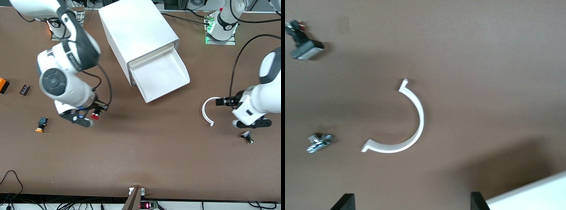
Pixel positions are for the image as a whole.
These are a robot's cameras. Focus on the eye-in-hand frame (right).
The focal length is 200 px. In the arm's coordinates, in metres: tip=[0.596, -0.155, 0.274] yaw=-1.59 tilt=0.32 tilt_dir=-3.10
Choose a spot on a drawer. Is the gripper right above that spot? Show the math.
Drawer: pixel (550, 197)
Where the gripper would land: (418, 101)
Gap right in the picture: about 0.239 m
Gap up in the picture: about -0.145 m
Picture right, in the arm's axes = (cos(yaw), sin(yaw)) = (cos(-1.59), sin(-1.59)) = (-0.019, -1.000)
Picture up, in the arm's axes = (-sin(yaw), cos(yaw)) = (1.000, -0.019)
Move = gap right * picture right + gap up * picture up = 0.239 * (-0.019, -1.000) + (-0.145) * (1.000, -0.019) = (-0.150, -0.236) m
New position = tip + move = (0.596, -0.155) + (-0.150, -0.236) = (0.446, -0.391) m
Length of the move = sqrt((-0.150)^2 + (-0.236)^2) = 0.280 m
Lined up (within 0.02 m)? 0.280 >= 0.02, so no
